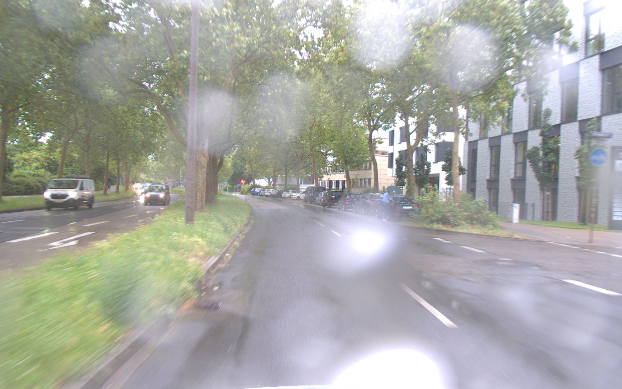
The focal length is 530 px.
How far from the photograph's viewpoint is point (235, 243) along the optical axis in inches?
586

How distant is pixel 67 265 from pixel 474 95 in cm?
2652

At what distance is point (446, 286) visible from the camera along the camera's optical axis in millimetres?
8859

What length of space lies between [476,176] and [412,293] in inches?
1684

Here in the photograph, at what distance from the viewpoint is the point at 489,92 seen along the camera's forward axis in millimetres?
27267

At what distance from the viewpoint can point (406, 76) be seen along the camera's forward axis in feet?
93.6

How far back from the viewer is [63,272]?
252 inches

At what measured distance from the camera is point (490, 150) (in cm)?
4654

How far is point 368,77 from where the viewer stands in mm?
38970

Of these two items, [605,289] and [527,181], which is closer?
[605,289]

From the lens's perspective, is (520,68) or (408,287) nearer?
(408,287)

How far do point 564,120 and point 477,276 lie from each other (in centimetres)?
3010

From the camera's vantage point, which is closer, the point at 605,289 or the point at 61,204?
the point at 605,289

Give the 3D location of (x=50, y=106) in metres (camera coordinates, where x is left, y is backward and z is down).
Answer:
(20.48, -41.61, -6.63)

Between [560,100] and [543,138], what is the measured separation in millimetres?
6793

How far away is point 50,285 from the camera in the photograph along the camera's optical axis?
5676 mm

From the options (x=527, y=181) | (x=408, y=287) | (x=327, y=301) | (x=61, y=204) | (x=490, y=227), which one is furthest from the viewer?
(x=527, y=181)

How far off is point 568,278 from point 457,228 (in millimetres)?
11641

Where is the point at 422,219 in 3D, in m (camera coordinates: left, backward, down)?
(-5.35, -25.11, 1.13)

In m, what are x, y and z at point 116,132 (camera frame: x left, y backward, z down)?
(21.29, -57.89, -6.48)

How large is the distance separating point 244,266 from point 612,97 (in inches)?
1492

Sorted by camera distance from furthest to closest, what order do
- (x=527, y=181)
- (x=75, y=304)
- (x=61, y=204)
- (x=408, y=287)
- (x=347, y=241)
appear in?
(x=527, y=181)
(x=61, y=204)
(x=347, y=241)
(x=408, y=287)
(x=75, y=304)

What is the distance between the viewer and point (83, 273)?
6.53m
